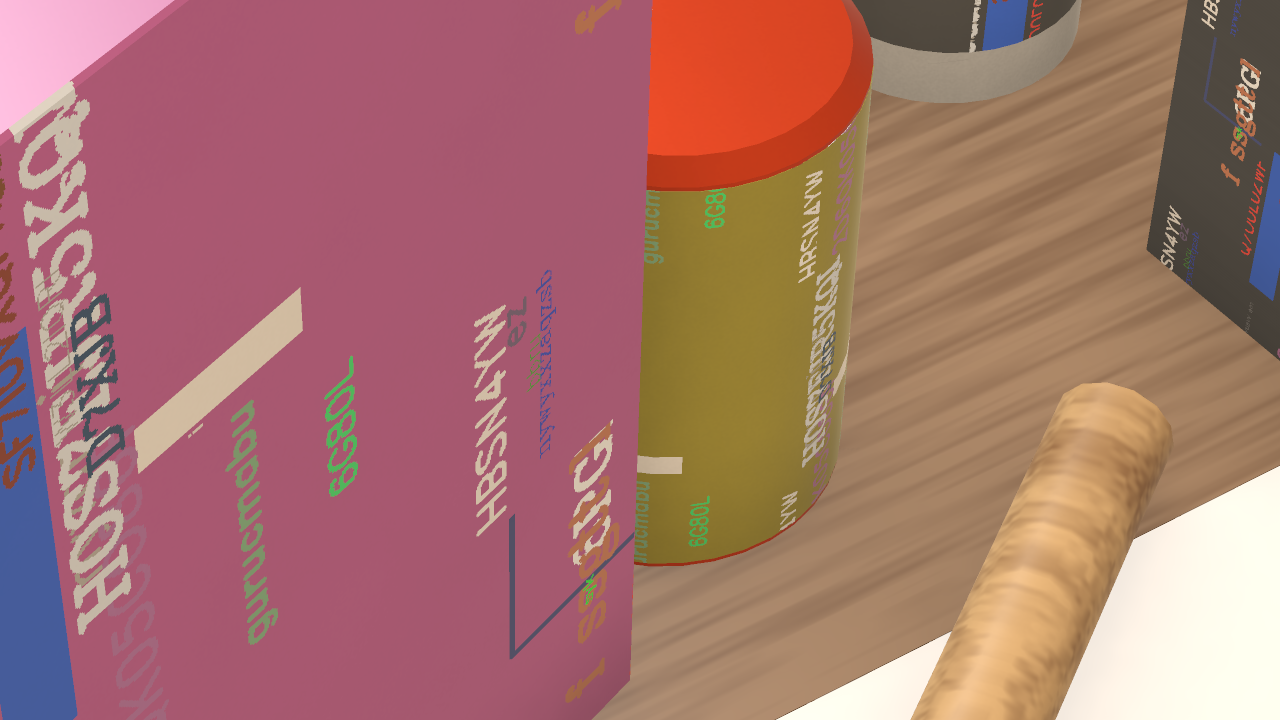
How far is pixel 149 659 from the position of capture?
0.56 m

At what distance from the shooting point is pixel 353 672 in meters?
0.62

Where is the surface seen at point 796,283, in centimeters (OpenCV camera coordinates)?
(2.9, -1.4, 69.3)

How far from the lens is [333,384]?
568 millimetres

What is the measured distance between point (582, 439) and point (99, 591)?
135 mm

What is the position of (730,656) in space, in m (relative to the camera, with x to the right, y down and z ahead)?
(0.018, 0.058, 0.727)

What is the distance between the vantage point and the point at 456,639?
647 mm

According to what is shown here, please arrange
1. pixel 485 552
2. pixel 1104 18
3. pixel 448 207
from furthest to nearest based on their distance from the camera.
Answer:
pixel 1104 18, pixel 485 552, pixel 448 207

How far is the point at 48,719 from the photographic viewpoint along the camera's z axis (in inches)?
21.35

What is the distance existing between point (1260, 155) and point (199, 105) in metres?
0.32

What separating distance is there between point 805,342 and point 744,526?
0.05m

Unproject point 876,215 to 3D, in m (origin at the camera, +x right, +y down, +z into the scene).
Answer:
(0.051, -0.031, 0.815)

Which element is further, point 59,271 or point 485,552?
point 485,552

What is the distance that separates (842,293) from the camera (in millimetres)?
713

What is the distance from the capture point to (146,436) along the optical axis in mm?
529

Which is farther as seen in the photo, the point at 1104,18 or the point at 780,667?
the point at 1104,18

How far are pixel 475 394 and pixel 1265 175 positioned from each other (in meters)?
0.22

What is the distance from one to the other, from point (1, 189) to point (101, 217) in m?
0.02

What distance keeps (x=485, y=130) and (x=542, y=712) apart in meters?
0.16

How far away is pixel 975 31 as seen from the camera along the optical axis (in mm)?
826

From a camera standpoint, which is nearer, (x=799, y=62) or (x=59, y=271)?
(x=59, y=271)

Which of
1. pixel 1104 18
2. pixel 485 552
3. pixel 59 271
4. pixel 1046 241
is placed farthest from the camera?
pixel 1104 18

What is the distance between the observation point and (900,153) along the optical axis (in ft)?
2.72
